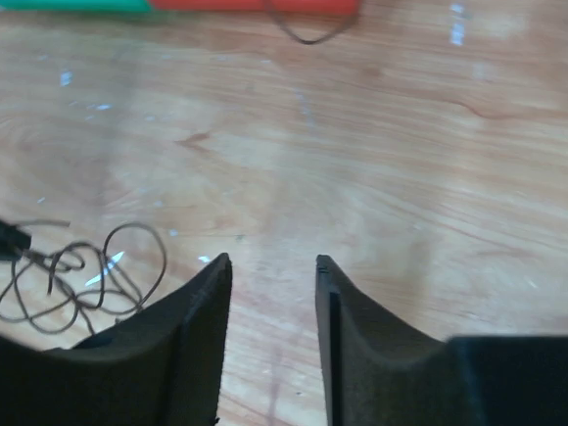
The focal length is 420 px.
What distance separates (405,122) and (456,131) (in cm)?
2.5

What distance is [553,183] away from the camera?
0.627 feet

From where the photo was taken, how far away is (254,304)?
23.5cm

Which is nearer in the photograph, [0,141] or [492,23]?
[492,23]

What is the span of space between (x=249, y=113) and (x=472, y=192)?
12.9 cm

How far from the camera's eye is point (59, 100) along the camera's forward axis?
29.4 cm

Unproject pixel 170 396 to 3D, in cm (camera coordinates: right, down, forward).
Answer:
(-2.0, 3.3, 7.6)

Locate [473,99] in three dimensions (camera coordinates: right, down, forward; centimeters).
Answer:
(9.4, -5.6, 20.5)

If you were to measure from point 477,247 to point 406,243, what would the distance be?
0.03 meters

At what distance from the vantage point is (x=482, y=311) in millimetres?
197

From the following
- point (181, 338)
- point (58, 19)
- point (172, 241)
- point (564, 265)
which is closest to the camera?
point (181, 338)

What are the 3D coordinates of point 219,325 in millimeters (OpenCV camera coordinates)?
(-19, 33, 125)

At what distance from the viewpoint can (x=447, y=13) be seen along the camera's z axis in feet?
0.70

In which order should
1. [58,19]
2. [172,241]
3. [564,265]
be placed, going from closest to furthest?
1. [564,265]
2. [172,241]
3. [58,19]

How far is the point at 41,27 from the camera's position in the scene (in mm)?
305

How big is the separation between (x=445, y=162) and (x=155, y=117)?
175 mm

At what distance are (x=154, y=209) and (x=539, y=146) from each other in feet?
0.70

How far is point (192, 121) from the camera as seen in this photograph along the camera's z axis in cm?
25.7

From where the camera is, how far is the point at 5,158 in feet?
1.00

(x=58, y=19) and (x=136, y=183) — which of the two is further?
(x=58, y=19)

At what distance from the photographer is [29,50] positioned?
0.31 metres

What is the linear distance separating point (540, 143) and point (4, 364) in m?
0.22

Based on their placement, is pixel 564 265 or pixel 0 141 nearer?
pixel 564 265
